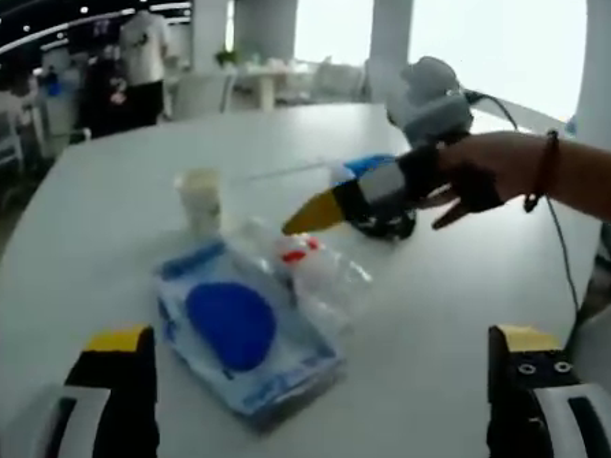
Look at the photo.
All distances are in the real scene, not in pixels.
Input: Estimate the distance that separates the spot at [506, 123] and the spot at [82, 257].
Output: 80.0 in.
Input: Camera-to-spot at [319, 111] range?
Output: 43.7 in.
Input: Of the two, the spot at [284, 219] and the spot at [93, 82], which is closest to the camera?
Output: The spot at [284, 219].
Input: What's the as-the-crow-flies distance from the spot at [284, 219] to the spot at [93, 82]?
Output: 89.8 in.
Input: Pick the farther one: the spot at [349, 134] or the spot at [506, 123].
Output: The spot at [506, 123].
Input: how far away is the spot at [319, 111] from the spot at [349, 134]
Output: 13.5 in.
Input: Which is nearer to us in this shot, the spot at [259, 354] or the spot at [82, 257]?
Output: The spot at [259, 354].
